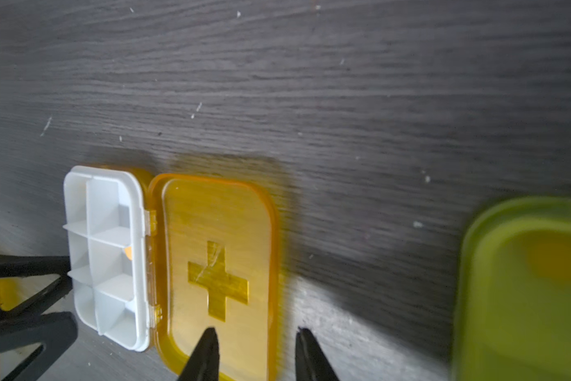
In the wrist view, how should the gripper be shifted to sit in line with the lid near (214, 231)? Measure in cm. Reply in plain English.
Pointing the fingers straight at the lid near (214, 231) calls for a shift of 2.5 cm left and 1.1 cm up.

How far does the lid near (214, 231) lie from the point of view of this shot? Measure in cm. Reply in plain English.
From the lens, the lid near (214, 231) is about 13.0 cm away.

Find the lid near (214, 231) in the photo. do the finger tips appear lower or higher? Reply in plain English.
In the photo, the finger tips appear lower than the lid near (214, 231).

